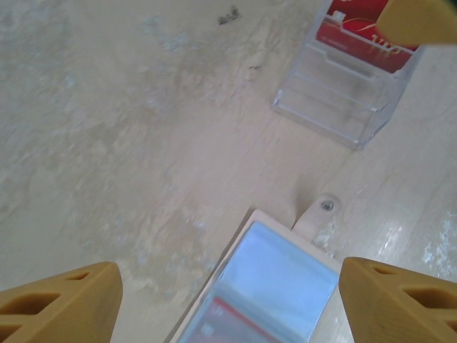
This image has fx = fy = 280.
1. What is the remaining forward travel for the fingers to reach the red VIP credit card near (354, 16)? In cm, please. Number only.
22.3
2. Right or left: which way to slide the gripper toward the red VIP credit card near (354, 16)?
right
